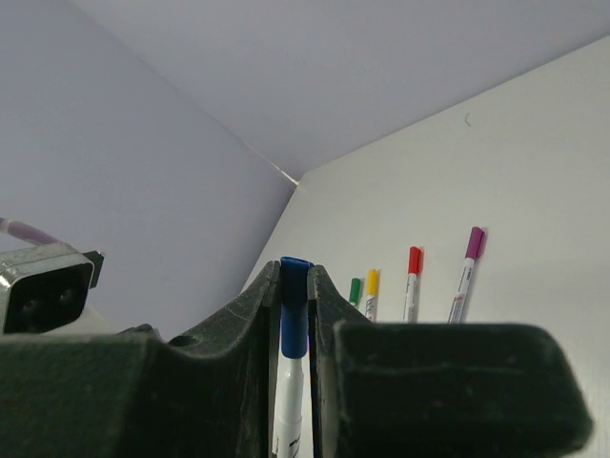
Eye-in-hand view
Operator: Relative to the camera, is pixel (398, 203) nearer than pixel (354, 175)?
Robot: yes
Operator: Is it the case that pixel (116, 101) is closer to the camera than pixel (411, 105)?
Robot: no
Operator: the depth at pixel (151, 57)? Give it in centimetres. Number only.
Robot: 81.5
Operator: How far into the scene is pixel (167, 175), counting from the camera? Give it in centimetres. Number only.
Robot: 82.2
